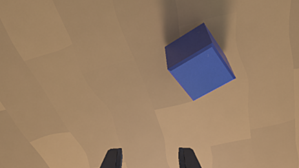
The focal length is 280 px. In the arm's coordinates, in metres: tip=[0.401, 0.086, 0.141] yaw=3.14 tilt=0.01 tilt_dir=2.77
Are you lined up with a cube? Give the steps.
Cube: at (198, 63)
Where the gripper would land: (148, 50)
Error right in the picture: about 0.031 m
Error up in the picture: about 0.009 m, ignoring height (the point only appears below the landing spot because of the viewpoint)
Picture right, in the arm's axes = (cos(yaw), sin(yaw)) = (cos(3.14), sin(3.14)) = (-1.000, 0.002)
Picture up, in the arm's axes = (-sin(yaw), cos(yaw)) = (-0.002, -1.000)
Move = error right * picture right + error up * picture up = 0.031 * (-1.000, 0.002) + 0.009 * (-0.002, -1.000) = (-0.031, -0.009) m
New position = tip + move = (0.401, 0.086) + (-0.031, -0.009) = (0.370, 0.077) m
Length of the move = sqrt((-0.031)^2 + (-0.009)^2) = 0.032 m
Lined up (within 0.02 m)? 0.032 >= 0.02, so no
